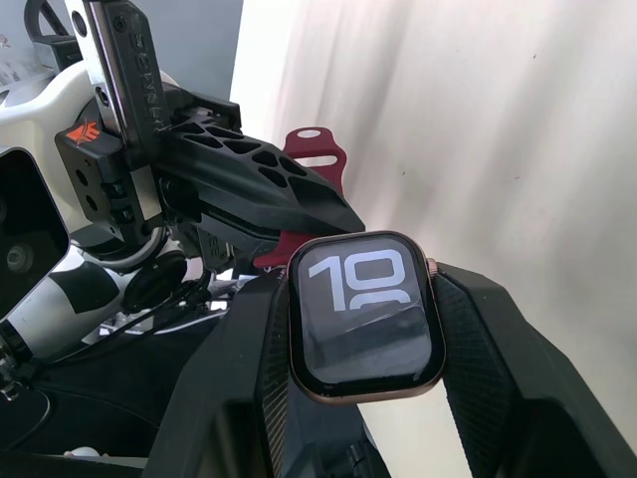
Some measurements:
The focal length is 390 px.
The real width of the watch is roughly 3 cm.
